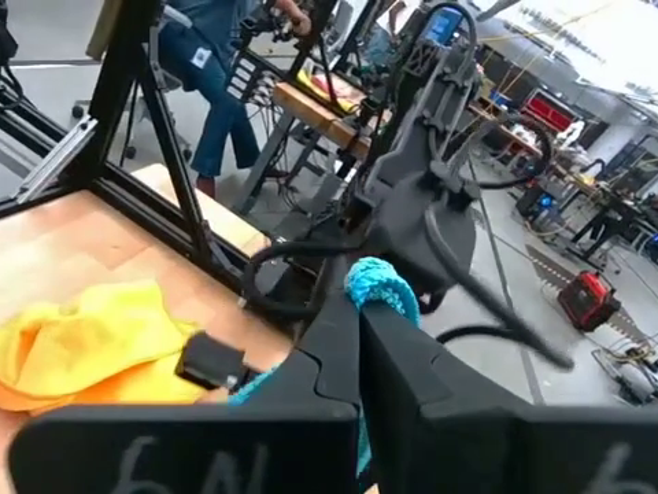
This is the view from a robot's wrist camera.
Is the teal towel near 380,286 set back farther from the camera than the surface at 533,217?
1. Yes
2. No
2
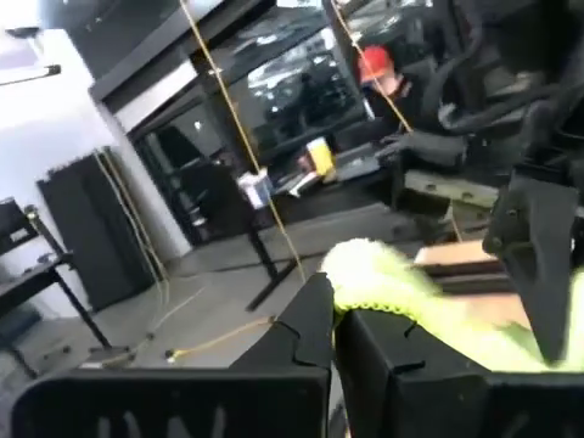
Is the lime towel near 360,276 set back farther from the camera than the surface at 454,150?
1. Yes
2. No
2
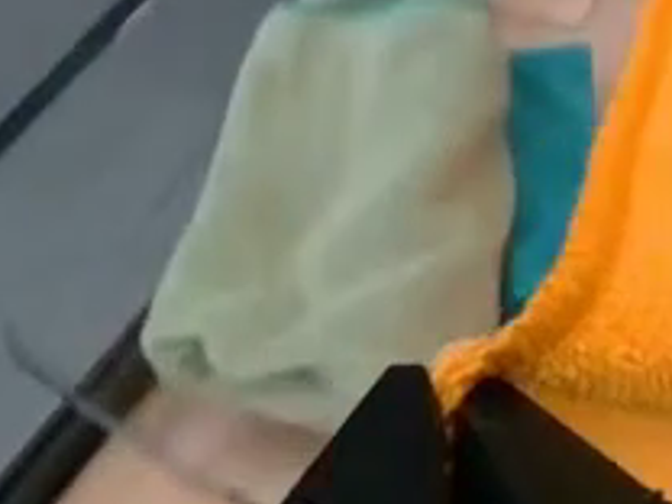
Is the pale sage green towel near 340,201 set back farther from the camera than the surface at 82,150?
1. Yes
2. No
2
